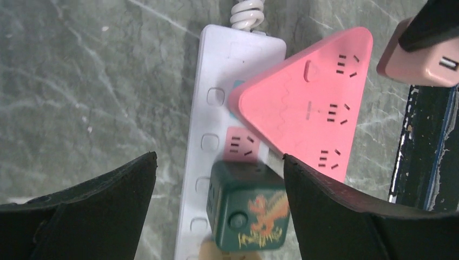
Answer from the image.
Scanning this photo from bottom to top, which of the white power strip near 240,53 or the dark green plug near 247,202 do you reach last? the white power strip
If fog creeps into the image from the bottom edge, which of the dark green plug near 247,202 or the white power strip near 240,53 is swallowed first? the dark green plug
